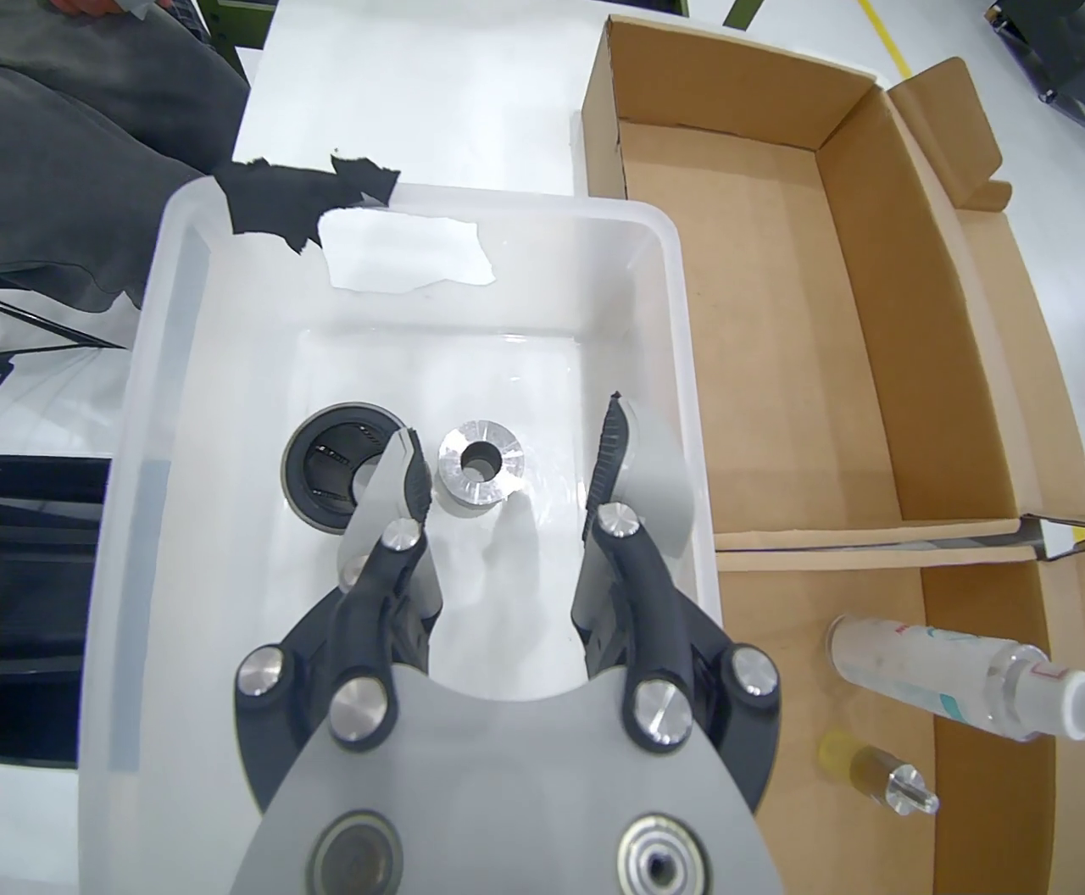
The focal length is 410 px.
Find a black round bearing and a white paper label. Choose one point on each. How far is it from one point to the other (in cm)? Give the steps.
Black round bearing: pixel (334, 467), depth ~ 17.9 cm
White paper label: pixel (405, 252), depth ~ 18.2 cm
Difference across the image ~ 10.1 cm
Depth difference = 18.2 - 17.9 = 0.3 cm
Straight-line distance = sqrt(difference across the image**2 + depth difference**2) = sqrt(10.1**2 + 0.3**2) = 10.1 cm
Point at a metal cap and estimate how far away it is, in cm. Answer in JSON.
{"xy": [881, 776], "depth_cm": 17.7}
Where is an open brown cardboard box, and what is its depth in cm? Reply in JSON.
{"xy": [764, 337], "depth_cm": 27.2}
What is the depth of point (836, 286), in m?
0.291
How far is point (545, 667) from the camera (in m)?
0.211
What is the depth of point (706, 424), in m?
0.251
